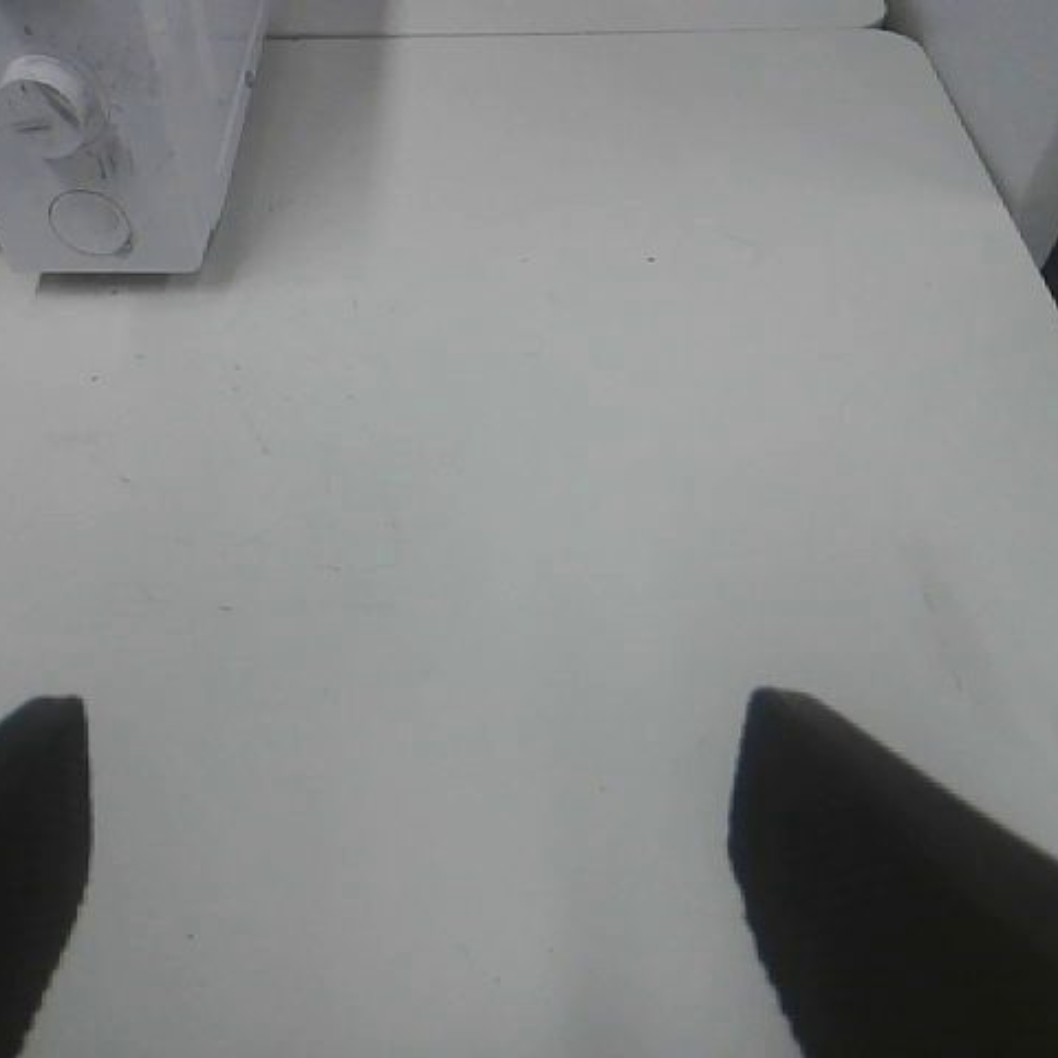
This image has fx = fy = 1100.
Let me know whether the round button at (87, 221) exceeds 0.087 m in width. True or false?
false

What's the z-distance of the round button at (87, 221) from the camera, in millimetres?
about 505 mm

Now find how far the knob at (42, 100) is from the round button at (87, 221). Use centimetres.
about 7.4 cm

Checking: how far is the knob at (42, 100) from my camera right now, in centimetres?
about 43.8 cm

